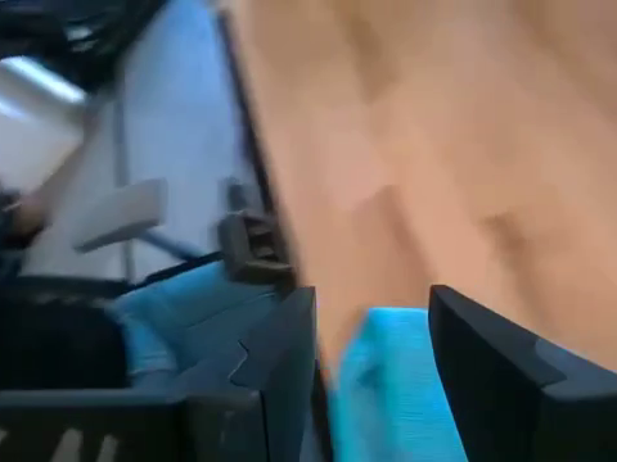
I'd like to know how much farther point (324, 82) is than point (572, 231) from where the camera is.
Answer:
141 millimetres.
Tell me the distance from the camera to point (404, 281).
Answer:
260 millimetres.
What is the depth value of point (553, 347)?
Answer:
68 millimetres.
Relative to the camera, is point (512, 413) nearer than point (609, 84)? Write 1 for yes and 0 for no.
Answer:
1
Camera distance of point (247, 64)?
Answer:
422 millimetres.
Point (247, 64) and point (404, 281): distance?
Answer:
284 millimetres.
